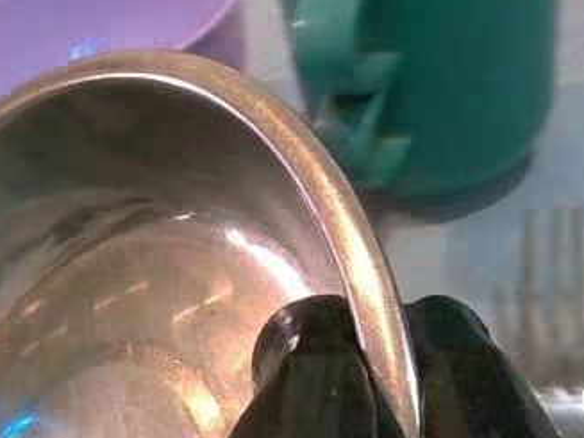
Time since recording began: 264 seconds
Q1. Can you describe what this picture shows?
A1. Two black gripper fingers pinch the rim of a shiny round metal container, with a green mug and part of a purple object behind it.

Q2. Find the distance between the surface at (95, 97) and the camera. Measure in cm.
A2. 13.0 cm

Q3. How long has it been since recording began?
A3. It has been 264 seconds since recording began.

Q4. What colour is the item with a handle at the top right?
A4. It is green.

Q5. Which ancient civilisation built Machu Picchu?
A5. The Inca

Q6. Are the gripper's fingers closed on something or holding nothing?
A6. Closed on a rim

